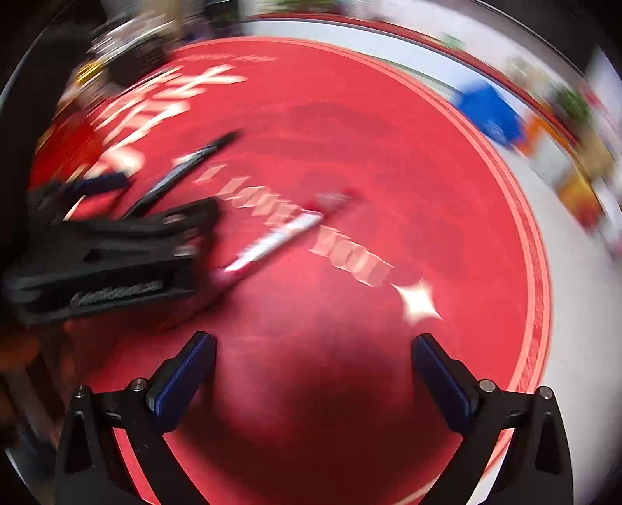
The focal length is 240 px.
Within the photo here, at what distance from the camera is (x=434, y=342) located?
0.316ft

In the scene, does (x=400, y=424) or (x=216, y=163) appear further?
(x=216, y=163)

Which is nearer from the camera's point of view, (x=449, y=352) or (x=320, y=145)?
(x=449, y=352)

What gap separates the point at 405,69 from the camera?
1.008m

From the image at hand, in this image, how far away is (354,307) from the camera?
12.1 centimetres

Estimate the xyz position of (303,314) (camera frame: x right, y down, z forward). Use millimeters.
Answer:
(-5, 25, 120)

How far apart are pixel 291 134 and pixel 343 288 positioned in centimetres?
13.0

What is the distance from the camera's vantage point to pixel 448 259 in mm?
133

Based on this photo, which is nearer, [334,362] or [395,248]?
[334,362]

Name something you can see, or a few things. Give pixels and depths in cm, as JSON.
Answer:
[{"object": "red pen", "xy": [276, 241], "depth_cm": 13.3}, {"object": "black marker", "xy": [182, 171], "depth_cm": 15.2}]

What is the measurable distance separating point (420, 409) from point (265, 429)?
0.262 feet

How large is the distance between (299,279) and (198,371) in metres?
0.069

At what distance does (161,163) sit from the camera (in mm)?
163

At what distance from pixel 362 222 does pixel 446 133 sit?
0.152 meters

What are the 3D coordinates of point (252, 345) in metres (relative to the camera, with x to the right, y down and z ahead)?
(-0.031, 0.040, 0.113)

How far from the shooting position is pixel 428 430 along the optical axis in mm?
95

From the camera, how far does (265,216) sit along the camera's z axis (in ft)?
0.463

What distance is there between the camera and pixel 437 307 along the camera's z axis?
0.121m
